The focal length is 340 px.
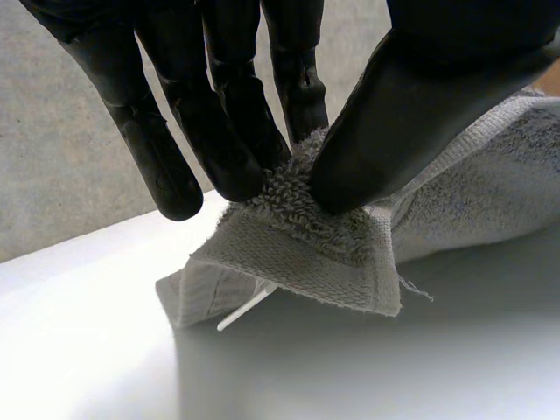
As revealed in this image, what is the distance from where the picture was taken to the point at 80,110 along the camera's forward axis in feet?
1.974

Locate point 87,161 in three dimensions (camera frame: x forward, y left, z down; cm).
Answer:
(62.6, 35.4, -9.5)

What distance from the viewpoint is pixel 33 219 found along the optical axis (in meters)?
0.602

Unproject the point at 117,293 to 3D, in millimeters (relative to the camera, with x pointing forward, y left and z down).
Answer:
(421, 201, 99)

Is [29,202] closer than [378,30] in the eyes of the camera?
Yes

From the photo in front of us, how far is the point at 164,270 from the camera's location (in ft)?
1.503

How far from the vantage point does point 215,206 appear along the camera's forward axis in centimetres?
65.7

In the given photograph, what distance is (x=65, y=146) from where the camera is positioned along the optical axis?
1.975 ft

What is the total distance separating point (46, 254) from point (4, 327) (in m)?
0.227

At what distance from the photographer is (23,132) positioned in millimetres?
567

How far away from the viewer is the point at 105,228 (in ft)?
2.161

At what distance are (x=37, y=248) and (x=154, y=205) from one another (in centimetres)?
21.6

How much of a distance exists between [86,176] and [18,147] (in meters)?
0.108

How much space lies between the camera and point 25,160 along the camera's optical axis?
1.894 ft

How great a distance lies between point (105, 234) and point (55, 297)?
205 mm

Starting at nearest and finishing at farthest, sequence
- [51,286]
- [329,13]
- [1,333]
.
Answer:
[1,333]
[51,286]
[329,13]

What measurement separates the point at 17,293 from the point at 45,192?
0.676 feet

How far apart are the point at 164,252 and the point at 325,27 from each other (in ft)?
2.156

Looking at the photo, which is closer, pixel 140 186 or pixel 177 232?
pixel 177 232

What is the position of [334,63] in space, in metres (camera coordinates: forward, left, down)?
(0.861, -0.135, -0.377)

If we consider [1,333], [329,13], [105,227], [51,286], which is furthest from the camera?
[329,13]

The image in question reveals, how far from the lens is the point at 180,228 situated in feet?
1.937

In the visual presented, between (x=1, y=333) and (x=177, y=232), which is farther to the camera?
(x=177, y=232)
